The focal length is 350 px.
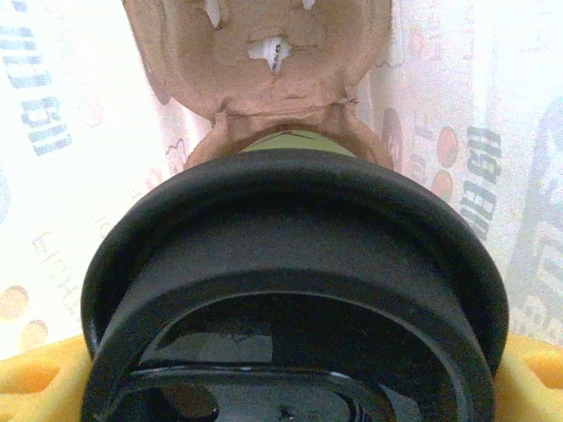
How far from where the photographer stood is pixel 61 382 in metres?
0.062

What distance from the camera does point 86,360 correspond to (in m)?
0.071

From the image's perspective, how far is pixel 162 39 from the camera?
14.6cm

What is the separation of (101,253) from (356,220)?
0.049 metres

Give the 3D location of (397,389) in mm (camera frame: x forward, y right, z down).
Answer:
(65, 22, 33)

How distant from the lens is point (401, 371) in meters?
0.063

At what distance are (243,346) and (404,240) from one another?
35 millimetres

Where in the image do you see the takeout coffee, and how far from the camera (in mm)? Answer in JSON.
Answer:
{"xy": [290, 255], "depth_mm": 54}

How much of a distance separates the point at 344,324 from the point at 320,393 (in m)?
0.019

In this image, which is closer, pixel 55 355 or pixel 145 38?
pixel 55 355

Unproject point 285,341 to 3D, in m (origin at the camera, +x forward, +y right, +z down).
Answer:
(0.061, 0.001, 0.022)

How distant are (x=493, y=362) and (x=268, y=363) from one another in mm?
44

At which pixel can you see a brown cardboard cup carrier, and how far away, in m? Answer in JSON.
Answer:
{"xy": [256, 53], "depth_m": 0.157}

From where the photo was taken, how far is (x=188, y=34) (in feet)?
0.483

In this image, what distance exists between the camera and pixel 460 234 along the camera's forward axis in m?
0.064

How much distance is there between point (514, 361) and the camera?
67mm

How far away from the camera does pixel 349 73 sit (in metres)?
0.154

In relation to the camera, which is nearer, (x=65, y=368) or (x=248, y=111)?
(x=65, y=368)
